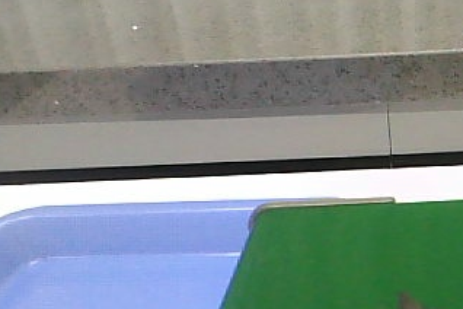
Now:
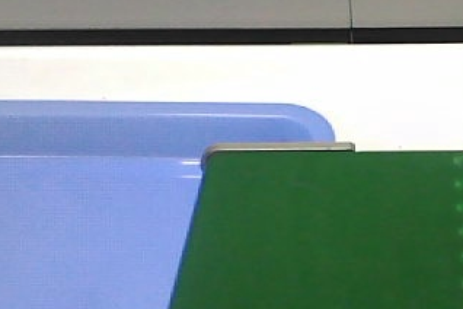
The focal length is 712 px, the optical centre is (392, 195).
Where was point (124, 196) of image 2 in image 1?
[171, 284]
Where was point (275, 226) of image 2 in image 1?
[320, 261]
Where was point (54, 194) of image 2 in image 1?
[104, 285]
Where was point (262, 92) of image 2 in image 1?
hidden
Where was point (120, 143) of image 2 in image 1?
[171, 240]
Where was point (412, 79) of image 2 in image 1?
[450, 187]
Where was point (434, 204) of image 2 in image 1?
out of view
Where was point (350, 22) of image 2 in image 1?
[389, 149]
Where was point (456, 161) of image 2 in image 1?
out of view
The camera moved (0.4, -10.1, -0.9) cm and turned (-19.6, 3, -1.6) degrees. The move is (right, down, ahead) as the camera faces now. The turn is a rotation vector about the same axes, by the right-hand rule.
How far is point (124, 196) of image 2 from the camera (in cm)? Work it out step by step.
In image 1: (171, 284)
Lens distortion: small
Without the rotation = (171, 284) rotated by (19.6, -3, 1.6) degrees = (126, 30)
Disparity in y = 30 − 196 = -166 px
Pixels from centre = 30 − 195 = -165 px
Depth = (focal length × move down − pixels from centre × move ahead) ÷ disparity = (712 × (-10.1) − (-165) × (-0.9)) ÷ (-166) = (-7191.2 − 148.5) ÷ (-166) = -7339.7 ÷ (-166) = 44.2 cm
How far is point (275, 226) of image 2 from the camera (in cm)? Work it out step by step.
In image 1: (320, 261)
Lens distortion: small
Without the rotation = (320, 261) rotated by (19.6, -3, 1.6) degrees = (281, 10)
Disparity in y = 10 − 226 = -216 px
Pixels from centre = 10 − 195 = -185 px
Depth = (focal length × move down − pixels from centre × move ahead) ÷ disparity = (712 × (-10.1) − (-185) × (-0.9)) ÷ (-216) = (-7191.2 − 166.5) ÷ (-216) = -7357.7 ÷ (-216) = 34.1 cm
